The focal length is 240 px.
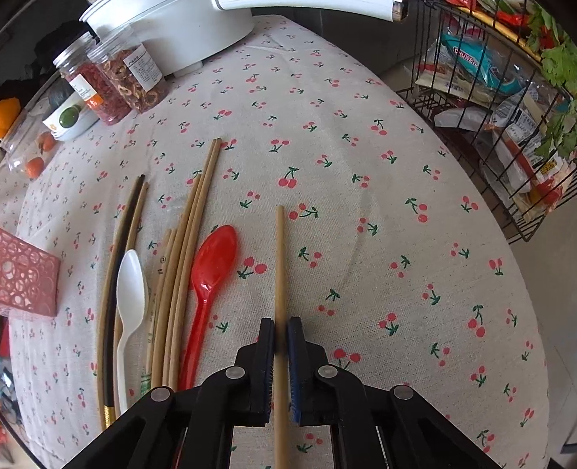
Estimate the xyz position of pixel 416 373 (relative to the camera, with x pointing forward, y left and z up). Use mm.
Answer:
(99, -67, -70)

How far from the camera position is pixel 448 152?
15.3 centimetres

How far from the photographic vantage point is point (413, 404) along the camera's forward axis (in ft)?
0.178

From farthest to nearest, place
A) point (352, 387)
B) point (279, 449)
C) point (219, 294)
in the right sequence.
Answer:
point (219, 294), point (279, 449), point (352, 387)

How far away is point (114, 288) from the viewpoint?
5.80 inches

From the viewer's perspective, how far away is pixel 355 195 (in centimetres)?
14.8

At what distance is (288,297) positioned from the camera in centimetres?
12.9

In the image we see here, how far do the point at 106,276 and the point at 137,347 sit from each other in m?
0.064

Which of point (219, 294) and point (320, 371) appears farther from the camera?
point (219, 294)

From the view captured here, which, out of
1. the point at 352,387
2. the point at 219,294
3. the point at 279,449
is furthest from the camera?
the point at 219,294

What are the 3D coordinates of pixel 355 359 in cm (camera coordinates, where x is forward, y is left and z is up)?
(10.9, -3.5, -6.3)

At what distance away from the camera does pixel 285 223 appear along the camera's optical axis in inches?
5.85

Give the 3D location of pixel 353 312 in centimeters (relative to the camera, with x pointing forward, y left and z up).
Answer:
(12.0, -3.5, -4.0)

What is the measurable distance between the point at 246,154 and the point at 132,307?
137 mm

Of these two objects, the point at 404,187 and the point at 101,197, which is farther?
the point at 101,197

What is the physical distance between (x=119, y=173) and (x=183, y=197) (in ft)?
0.340

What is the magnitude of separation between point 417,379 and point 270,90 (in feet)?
0.846

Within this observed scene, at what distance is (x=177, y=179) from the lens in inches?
7.10

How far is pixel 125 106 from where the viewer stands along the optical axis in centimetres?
24.1

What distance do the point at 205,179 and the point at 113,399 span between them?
0.593ft

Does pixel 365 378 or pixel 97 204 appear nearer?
pixel 365 378

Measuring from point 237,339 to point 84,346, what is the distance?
14.6cm

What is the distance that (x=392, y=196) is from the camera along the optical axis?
0.144 m
